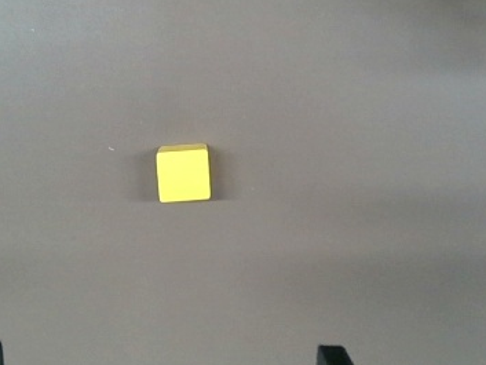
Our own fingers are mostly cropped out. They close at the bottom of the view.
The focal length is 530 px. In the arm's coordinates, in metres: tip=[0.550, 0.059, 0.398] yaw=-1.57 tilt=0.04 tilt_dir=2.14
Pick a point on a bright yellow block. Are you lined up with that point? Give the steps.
Bright yellow block: pixel (183, 163)
Where the gripper would land: (197, 176)
Gap right in the picture ≈ -0.013 m
Gap up in the picture ≈ 0.013 m
Picture right, in the arm's axes = (cos(yaw), sin(yaw)) = (cos(-1.57), sin(-1.57)) = (0.001, -1.000)
Picture up, in the arm's axes = (-sin(yaw), cos(yaw)) = (1.000, 0.001)
Move = gap right · picture right + gap up · picture up = -0.013 · (0.001, -1.000) + 0.013 · (1.000, 0.001) = (0.013, 0.013) m
New position = tip + move = (0.550, 0.059) + (0.013, 0.013) = (0.563, 0.072) m
Length of the move = √(0.013² + 0.013²) = 0.018 m
Lined up (within 0.02 m)? 0.018 < 0.02, so yes
